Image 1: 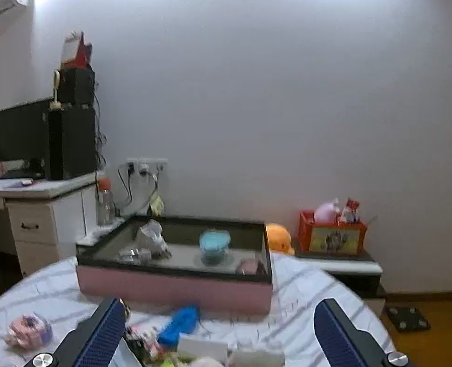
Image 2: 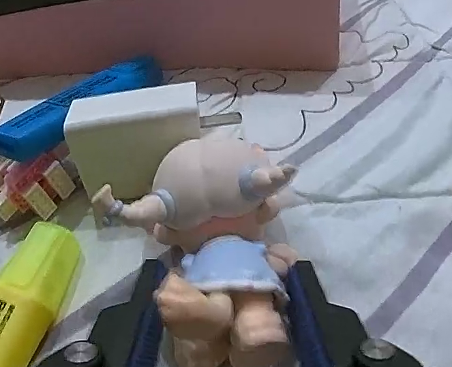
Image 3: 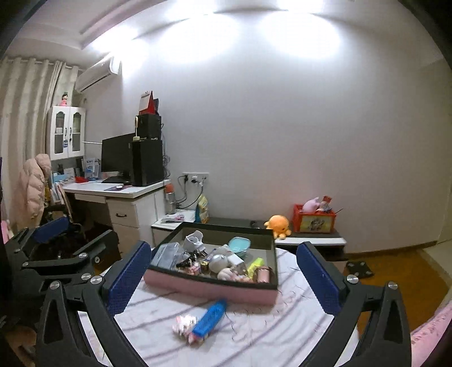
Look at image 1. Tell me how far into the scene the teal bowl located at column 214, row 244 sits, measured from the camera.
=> ~49 cm
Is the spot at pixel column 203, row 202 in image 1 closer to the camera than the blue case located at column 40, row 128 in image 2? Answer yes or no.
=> no
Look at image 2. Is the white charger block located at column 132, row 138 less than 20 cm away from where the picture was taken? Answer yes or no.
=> yes
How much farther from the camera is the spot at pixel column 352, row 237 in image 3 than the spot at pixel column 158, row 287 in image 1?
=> 94 cm
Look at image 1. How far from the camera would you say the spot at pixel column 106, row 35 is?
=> ~143 cm
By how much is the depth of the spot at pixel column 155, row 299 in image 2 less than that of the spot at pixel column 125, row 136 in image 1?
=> 142 cm
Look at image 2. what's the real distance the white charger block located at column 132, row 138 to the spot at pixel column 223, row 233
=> ~5 cm
